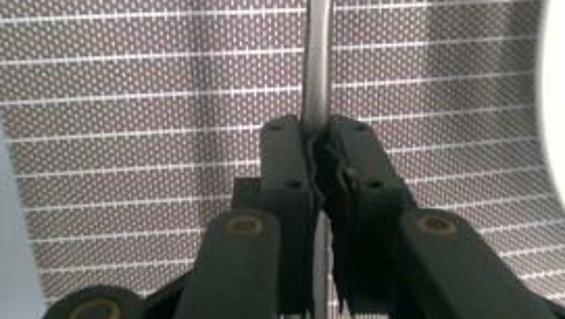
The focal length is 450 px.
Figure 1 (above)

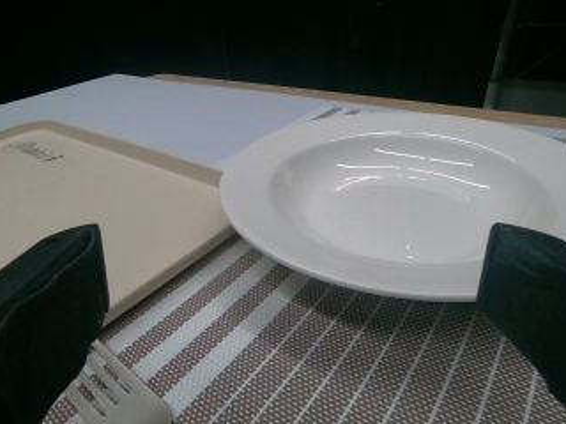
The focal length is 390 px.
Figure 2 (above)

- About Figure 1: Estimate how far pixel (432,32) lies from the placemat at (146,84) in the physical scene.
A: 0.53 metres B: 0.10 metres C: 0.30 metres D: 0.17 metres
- B: 0.10 metres
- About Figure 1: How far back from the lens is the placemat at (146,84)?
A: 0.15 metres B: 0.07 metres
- A: 0.15 metres
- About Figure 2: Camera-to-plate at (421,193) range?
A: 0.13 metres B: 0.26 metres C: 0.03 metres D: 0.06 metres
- B: 0.26 metres
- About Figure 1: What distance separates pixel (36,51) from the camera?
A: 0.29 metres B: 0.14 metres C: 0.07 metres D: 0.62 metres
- B: 0.14 metres
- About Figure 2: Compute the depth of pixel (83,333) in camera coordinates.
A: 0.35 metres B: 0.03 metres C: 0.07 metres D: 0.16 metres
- C: 0.07 metres
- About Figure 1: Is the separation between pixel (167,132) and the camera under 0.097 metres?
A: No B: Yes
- A: No
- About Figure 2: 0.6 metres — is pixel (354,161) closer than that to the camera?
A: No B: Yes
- B: Yes
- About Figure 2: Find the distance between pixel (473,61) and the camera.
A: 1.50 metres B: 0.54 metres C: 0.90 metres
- A: 1.50 metres
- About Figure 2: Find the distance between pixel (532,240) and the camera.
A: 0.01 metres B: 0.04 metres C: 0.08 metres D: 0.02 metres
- C: 0.08 metres
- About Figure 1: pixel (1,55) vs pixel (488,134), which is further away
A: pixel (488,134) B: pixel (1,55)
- A: pixel (488,134)
